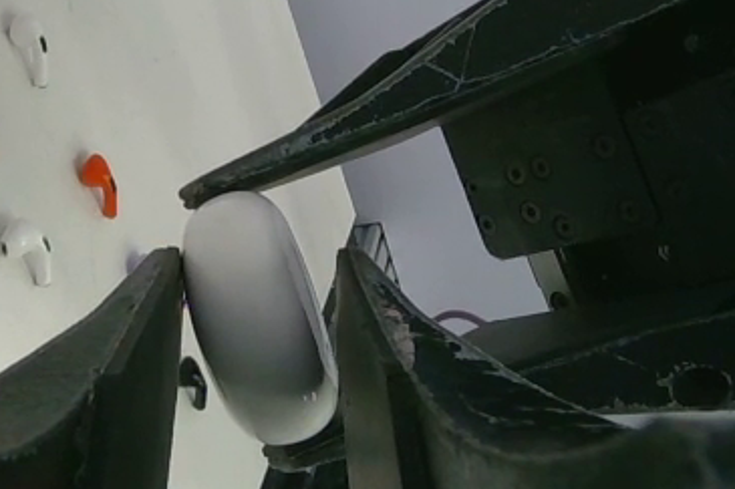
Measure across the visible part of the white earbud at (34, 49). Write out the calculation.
Real size ≈ 2.9 cm
Edges: (18, 17), (48, 77)
Size in the image = √((48 - 18)² + (77 - 17)²) = 67 px
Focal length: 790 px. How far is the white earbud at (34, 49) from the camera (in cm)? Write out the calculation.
Distance from the camera = focal length × real size / size in the image = 790 × 2.9 / 67 = 34.2 cm
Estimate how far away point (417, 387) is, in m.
0.082
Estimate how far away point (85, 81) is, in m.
0.387
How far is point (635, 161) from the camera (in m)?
0.162
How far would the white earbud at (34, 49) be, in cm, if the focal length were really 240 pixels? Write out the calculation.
Distance from the camera = focal length × real size / size in the image = 240 × 2.9 / 67 = 10.4 cm
